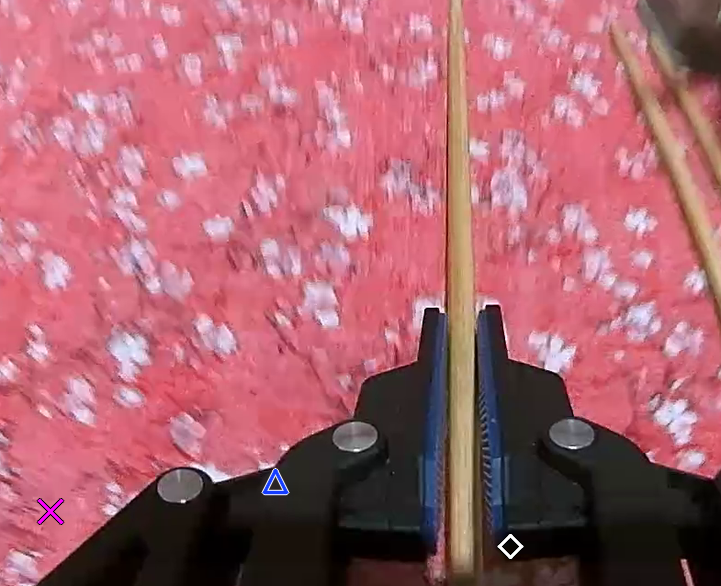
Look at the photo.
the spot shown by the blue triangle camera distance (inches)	3
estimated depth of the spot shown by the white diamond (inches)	3
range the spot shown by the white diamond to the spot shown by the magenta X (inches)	5
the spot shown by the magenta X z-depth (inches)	5
